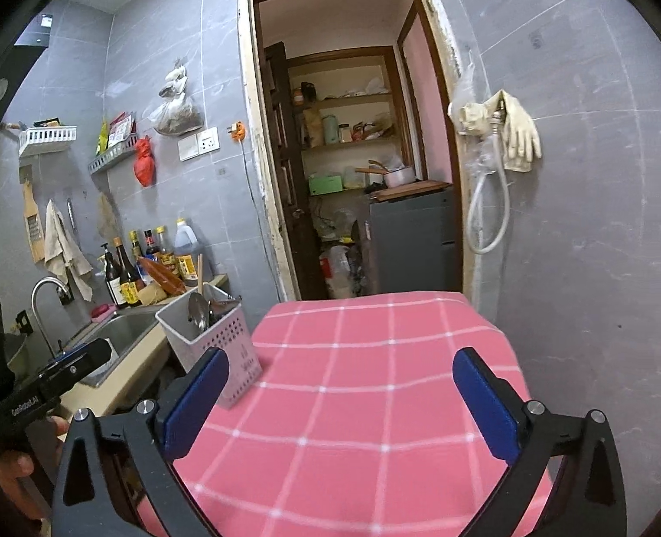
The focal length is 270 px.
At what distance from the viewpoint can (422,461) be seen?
22.5 cm

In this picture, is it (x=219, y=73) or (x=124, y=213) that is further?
(x=124, y=213)

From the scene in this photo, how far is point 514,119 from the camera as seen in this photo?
19.86 inches

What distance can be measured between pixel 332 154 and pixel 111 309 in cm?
188.0

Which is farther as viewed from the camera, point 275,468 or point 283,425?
point 283,425

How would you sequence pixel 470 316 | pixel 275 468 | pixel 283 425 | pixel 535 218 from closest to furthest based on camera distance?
pixel 275 468 → pixel 283 425 → pixel 470 316 → pixel 535 218

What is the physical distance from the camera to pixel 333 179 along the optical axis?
192.9 cm

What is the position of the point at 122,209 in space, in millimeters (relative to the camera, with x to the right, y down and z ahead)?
(-923, -267, 894)

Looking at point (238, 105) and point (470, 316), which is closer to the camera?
point (470, 316)

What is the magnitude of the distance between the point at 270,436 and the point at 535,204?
85.8 centimetres

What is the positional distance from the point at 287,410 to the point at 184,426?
1.041ft

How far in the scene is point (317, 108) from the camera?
190.0 cm

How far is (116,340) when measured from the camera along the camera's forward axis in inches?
28.33

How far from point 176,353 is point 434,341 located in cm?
41.8

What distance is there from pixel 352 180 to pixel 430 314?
68.50 inches

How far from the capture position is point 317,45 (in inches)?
62.52

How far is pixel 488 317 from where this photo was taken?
969 millimetres

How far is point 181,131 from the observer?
2.439 ft

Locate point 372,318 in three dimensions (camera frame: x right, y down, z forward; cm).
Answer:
(8.2, 9.9, 51.5)

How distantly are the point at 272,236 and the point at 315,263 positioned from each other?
0.871 metres

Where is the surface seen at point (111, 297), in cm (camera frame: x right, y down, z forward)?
(-90.2, 11.1, 81.7)

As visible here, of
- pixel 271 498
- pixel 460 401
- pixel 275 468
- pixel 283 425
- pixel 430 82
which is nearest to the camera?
pixel 271 498

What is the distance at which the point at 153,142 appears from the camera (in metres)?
0.794
